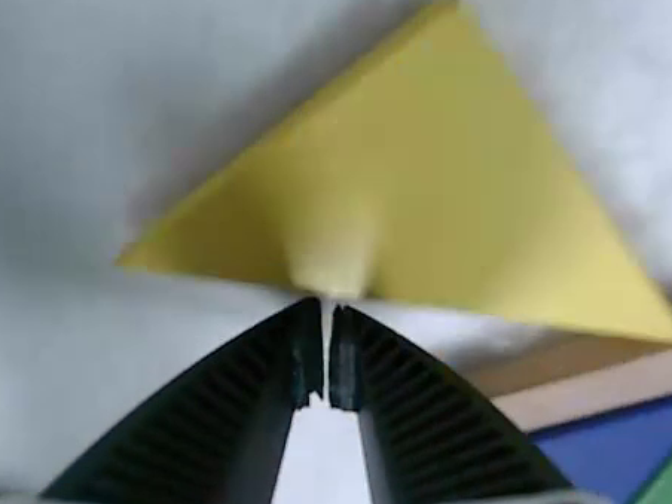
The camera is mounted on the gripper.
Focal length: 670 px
**Question:** Between pixel (156,483) and pixel (234,350), which is further from where the shot was taken?
**Answer:** Pixel (234,350)

**Question:** Range to pixel (122,185)? [inches]
**Answer:** Around 4.6 inches

**Question:** So how far away from us is pixel (571,336) in this picture? [inches]
**Answer:** Around 4.9 inches

**Question:** What is the depth value of pixel (470,42)? [inches]
**Answer:** Around 3.6 inches

**Question:** How far does pixel (97,192) lie from the point of view of this shot? [inches]
**Answer:** Around 4.6 inches

**Question:** How much distance separates the camera from pixel (625,195)? [inches]
**Answer:** Around 4.3 inches

**Question:** How much distance lies between pixel (97,192) and pixel (122,185), point to point? [inches]
**Answer:** Around 0.2 inches

